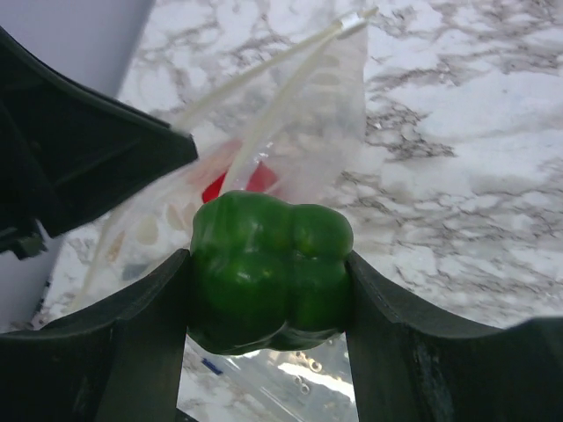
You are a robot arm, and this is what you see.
The depth of the surface at 282,182 is 42 centimeters.
Along the camera's viewing axis, the surface at 135,269 is 50 centimeters out.
The camera is separated from the surface at 340,339 by 36 centimeters.
The surface at 361,285 appears at a camera distance of 11 centimeters.
The range from the camera to the surface at 29,200 is 14 centimeters.
